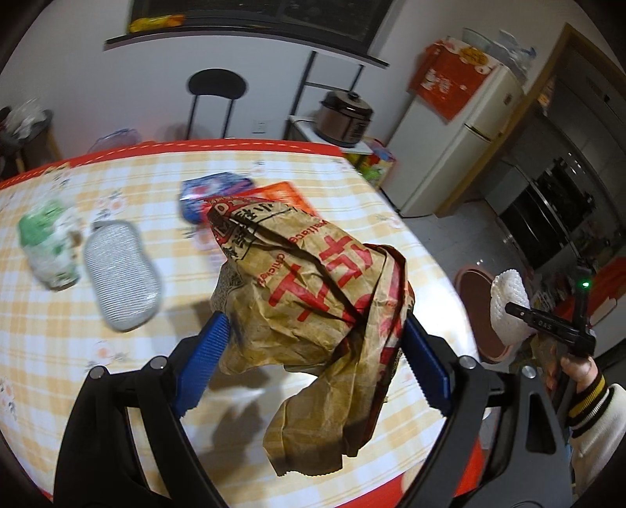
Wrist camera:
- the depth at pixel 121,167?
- 12.9 inches
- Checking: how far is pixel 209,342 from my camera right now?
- 3.5 inches
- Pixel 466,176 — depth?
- 62.9 inches
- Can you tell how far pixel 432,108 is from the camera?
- 48.8 inches
